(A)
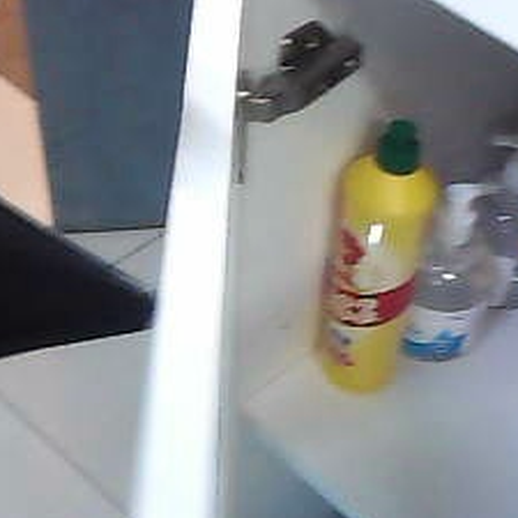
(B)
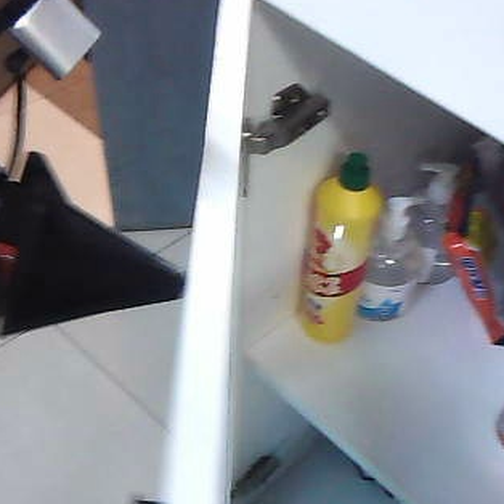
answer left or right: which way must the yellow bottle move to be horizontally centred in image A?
Left.
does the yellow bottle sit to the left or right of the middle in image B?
Right.
